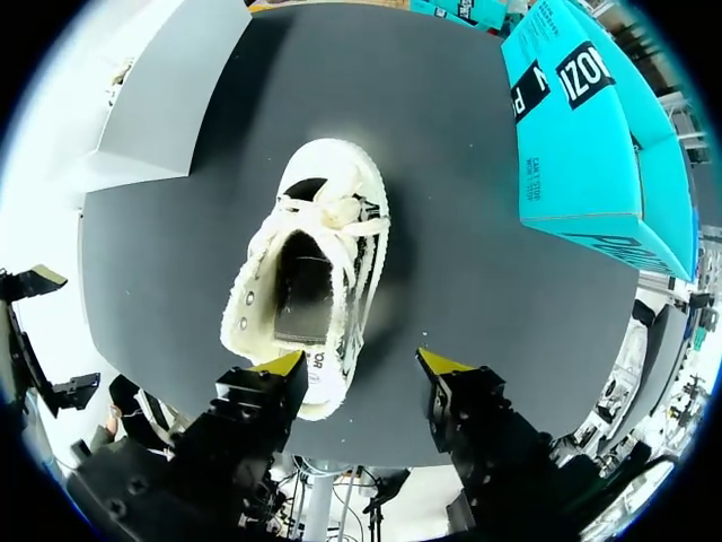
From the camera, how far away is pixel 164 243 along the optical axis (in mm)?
225

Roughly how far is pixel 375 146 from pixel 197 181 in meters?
0.206

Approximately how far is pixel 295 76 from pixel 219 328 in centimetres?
30.9

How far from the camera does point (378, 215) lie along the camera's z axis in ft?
0.578

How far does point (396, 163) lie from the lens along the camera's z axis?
214 millimetres

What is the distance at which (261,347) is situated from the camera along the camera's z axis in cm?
15.9

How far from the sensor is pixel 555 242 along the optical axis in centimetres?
22.1

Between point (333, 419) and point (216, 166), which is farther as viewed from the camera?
point (333, 419)

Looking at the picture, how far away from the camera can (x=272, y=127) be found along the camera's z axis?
0.684ft

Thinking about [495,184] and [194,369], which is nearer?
[495,184]

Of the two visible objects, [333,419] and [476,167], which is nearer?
[476,167]

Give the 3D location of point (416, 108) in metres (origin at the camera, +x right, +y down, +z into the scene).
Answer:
(0.057, -0.168, 0.205)

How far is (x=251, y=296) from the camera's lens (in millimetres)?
146

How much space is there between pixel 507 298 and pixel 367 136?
23.0 centimetres

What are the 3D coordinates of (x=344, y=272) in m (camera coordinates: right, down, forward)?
(-0.011, 0.002, 0.144)

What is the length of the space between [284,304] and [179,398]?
0.316 meters

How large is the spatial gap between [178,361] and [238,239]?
0.215 m

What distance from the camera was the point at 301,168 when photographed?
16.7cm

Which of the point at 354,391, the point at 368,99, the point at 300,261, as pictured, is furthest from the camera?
the point at 354,391

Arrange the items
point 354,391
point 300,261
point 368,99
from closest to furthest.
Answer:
point 300,261, point 368,99, point 354,391

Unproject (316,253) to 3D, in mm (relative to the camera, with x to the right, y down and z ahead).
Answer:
(-33, -11, 168)

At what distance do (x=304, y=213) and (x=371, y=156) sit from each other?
11.3 cm

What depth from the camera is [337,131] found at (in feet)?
0.689
